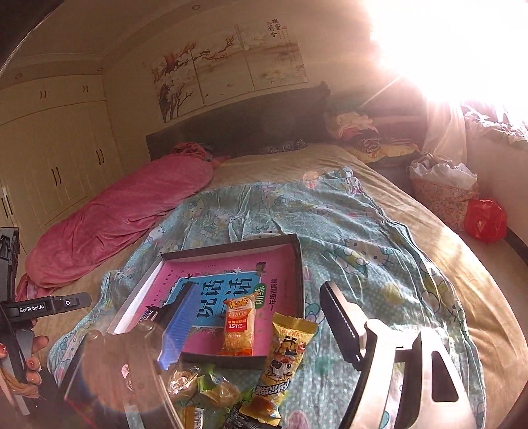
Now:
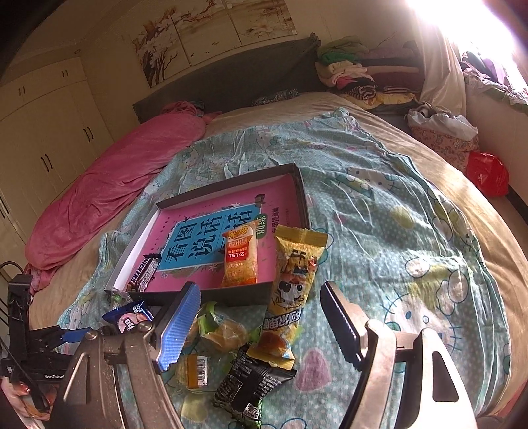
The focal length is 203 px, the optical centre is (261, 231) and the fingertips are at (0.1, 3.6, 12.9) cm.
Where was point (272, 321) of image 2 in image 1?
[263, 389]
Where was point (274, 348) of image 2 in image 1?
[263, 410]
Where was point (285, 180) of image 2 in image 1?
[285, 250]
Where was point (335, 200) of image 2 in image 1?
[331, 275]
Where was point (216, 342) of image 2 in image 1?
[212, 399]
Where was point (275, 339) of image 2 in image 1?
[265, 403]
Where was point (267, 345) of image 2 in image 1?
[258, 406]
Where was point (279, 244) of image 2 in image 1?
[274, 329]
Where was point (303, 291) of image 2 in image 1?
[291, 369]
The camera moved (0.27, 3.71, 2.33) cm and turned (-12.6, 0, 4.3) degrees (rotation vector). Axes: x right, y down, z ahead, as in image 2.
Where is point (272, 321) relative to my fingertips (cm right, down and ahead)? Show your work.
In image 1: (263, 389)
Lens distortion: too large to triangulate
Estimated depth ≈ 14.2 cm
Right of the camera ≈ 0.8 cm
Down from the camera ≈ 6.8 cm
Offset = (right, down, depth) - fingertips = (0.8, 6.8, 14.2) - (0.1, 3.6, 12.9) = (0.7, 3.2, 1.3) cm
Would closing now pinch that exact spot? no
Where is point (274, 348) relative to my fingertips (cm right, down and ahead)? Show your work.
In image 1: (263, 410)
Lens distortion: too large to triangulate
Estimated depth ≈ 13.9 cm
Right of the camera ≈ 0.9 cm
Down from the camera ≈ 9.2 cm
Offset = (right, down, depth) - fingertips = (0.9, 9.2, 13.9) - (0.1, 3.6, 12.9) = (0.8, 5.6, 1.0) cm
Would closing now pinch that exact spot? no
